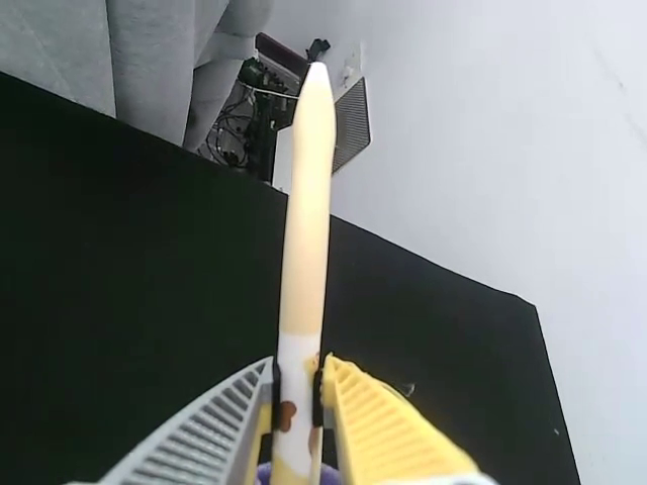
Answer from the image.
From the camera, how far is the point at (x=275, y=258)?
43.1cm

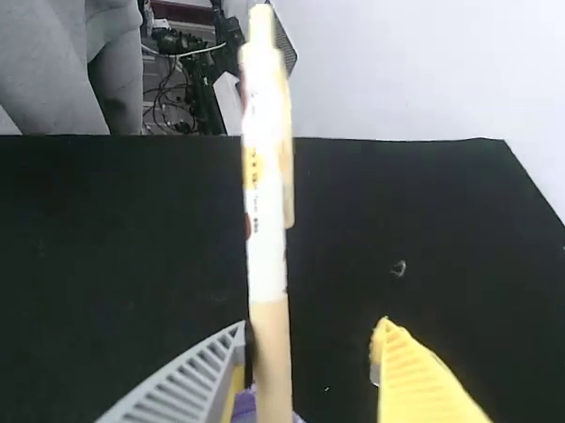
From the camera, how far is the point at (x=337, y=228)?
43.6cm

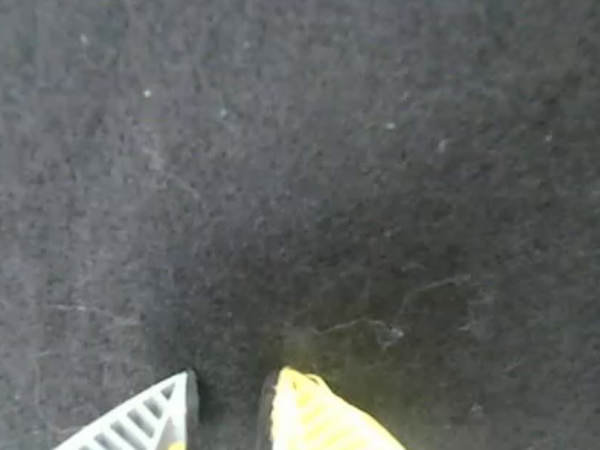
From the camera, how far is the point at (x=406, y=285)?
12.9cm

